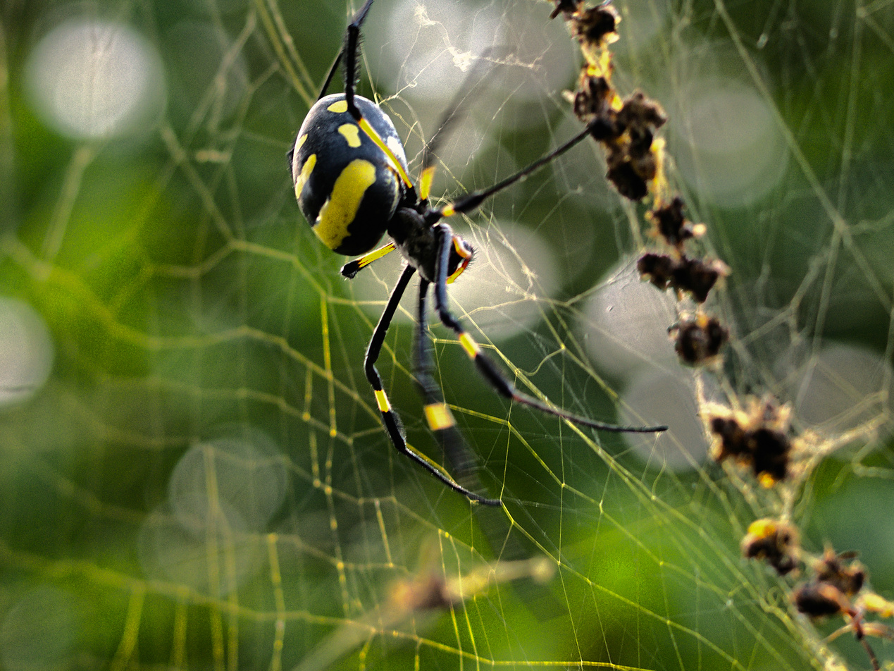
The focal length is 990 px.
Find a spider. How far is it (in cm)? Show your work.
Location: (430, 249)
Edge pixels: (348, 25), (499, 502)
Apparent size = sqrt((499 - 348)^2 + (502 - 25)^2) = 500 px
True size: about 4.6 cm
Distance from the camera = focal length * true size / apparent size = 990 * 4.6 / 500 = 9.1 cm
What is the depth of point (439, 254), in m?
0.091
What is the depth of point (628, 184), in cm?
6.9
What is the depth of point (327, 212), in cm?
9.0
